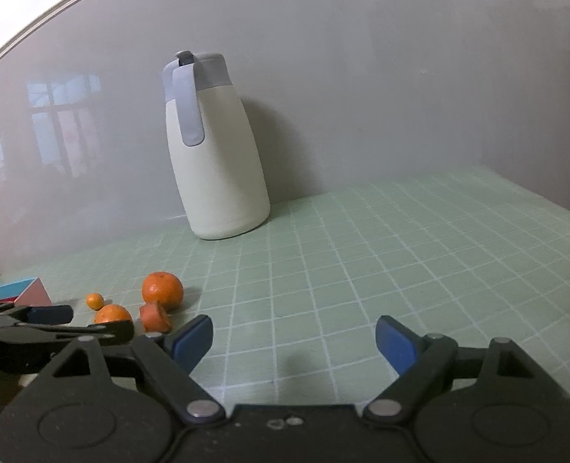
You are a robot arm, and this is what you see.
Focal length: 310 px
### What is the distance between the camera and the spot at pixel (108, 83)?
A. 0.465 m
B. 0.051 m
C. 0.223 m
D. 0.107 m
A. 0.465 m

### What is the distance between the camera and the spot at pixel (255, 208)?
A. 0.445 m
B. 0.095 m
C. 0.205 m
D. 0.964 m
A. 0.445 m

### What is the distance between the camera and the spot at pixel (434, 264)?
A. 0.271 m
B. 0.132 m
A. 0.271 m

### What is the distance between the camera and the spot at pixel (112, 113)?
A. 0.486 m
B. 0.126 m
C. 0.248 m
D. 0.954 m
A. 0.486 m

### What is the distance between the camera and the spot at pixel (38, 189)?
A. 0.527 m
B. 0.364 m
A. 0.527 m

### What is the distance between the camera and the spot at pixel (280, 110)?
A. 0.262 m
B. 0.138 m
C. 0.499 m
C. 0.499 m

